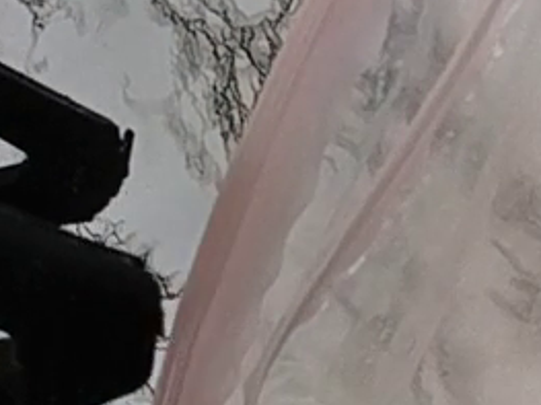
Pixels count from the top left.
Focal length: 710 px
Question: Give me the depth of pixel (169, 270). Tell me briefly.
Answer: Estimated at 367 mm.

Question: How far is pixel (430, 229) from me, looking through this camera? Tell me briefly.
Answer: Roughly 362 mm.

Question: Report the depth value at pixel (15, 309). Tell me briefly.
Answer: Approximately 65 mm.

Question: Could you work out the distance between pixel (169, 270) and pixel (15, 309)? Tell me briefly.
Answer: approx 304 mm

